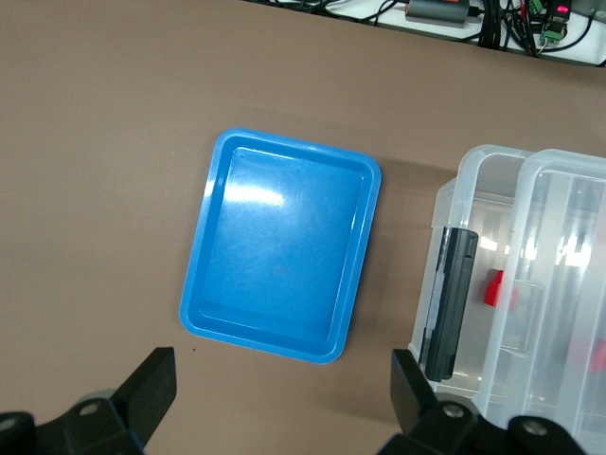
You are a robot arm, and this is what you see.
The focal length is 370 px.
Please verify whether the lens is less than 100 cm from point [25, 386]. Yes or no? Yes.
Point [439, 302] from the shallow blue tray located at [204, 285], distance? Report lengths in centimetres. approx 36.4 cm
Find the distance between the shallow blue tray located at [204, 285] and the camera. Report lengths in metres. That's 0.597 m.
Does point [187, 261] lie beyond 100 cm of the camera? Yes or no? No.
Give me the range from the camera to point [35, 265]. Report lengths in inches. 23.9 in.
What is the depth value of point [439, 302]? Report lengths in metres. Estimated at 0.425 m.
